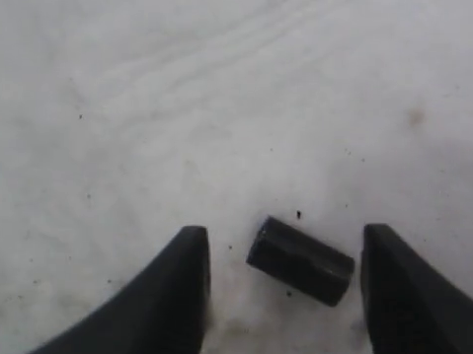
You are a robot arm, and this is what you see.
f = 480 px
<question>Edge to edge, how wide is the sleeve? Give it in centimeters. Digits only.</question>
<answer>1.8</answer>
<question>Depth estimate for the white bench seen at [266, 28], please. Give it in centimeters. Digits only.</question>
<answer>17.6</answer>
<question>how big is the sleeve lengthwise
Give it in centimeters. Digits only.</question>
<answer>3.6</answer>
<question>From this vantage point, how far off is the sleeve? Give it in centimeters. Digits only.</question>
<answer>16.5</answer>
